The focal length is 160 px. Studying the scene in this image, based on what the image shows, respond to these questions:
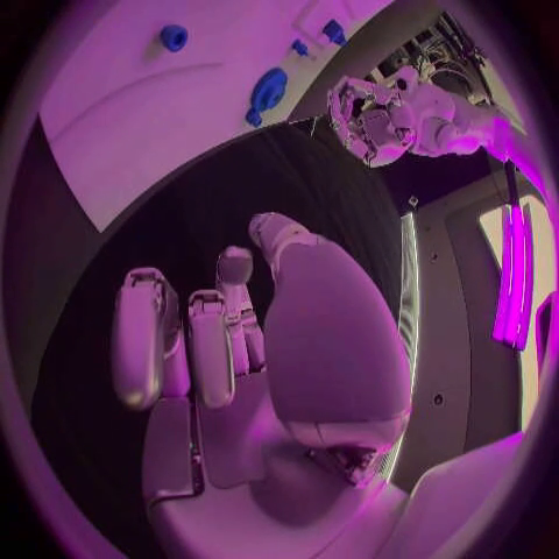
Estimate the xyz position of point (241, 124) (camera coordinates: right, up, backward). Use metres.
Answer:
(-0.054, 0.198, -0.200)

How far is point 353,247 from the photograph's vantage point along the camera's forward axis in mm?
1007

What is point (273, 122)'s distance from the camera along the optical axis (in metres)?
0.27

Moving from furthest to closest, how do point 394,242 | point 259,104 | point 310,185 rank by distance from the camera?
point 394,242, point 310,185, point 259,104

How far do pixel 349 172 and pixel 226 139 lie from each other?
4.619ft

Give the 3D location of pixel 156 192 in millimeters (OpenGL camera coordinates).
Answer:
(-153, 89, -156)

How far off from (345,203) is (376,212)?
0.66 metres

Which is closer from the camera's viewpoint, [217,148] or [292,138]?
[217,148]

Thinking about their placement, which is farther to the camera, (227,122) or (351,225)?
(351,225)

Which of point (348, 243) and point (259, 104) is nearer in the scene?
point (259, 104)

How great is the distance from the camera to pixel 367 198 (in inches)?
52.23

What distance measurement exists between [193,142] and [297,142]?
0.98 meters

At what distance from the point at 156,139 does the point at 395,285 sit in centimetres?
190.1

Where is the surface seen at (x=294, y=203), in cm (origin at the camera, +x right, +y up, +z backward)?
(9.6, 31.0, -76.0)

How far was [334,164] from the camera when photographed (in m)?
1.09

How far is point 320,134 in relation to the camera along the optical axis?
109.8 centimetres

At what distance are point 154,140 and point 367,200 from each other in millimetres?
1663

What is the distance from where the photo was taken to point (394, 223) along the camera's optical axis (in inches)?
68.48

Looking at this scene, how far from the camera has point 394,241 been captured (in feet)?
5.20

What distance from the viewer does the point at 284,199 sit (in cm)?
72.9

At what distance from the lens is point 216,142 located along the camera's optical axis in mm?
191

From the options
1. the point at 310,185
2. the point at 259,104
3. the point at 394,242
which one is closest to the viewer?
the point at 259,104

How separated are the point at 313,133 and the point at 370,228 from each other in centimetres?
82.1
